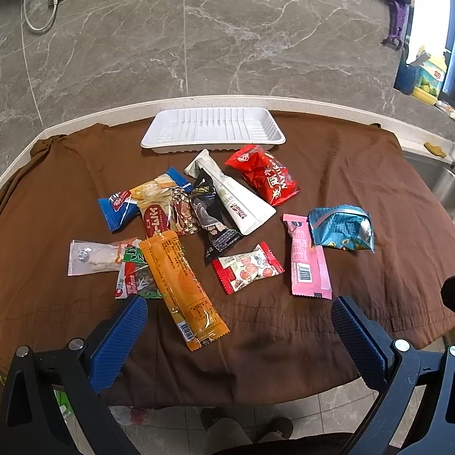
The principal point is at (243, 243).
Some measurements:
Locate the small red-and-white packet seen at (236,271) in 3D relative to the camera. Output x, y, z in mm, where the axes are x right, y down, z forward.
Answer:
(-8, 33, 270)
